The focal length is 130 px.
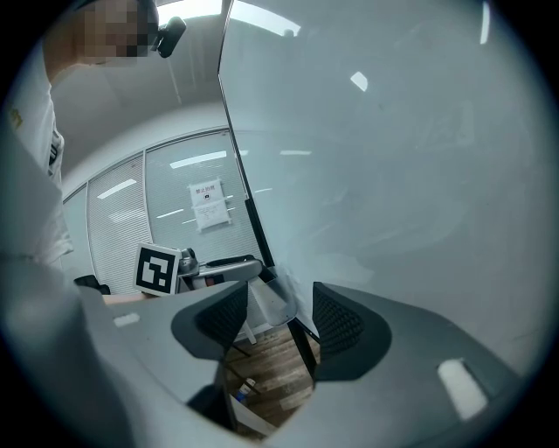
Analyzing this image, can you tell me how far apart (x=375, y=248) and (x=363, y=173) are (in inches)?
2.01

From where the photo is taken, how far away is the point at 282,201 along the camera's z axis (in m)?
0.183

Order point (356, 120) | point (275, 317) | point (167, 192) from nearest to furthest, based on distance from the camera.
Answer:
point (356, 120), point (275, 317), point (167, 192)

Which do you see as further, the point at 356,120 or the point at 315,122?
the point at 315,122

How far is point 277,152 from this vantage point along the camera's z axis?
15.6 cm

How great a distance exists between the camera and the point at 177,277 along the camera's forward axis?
0.456 ft

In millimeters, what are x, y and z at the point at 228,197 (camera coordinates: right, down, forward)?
(-507, -248, 1256)

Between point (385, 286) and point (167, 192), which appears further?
point (167, 192)

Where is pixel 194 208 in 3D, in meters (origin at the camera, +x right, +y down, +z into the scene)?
(-0.814, -0.130, 1.138)

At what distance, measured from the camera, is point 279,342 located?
1019 mm

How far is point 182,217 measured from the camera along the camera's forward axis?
1106 mm

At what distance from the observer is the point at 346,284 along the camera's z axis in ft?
0.374

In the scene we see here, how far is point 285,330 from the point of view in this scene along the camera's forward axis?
1159 mm

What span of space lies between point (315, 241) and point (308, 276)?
6.5cm

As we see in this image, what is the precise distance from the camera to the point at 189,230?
1113 millimetres

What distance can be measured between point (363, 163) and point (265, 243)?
267 mm

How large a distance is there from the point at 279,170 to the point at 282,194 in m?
0.033
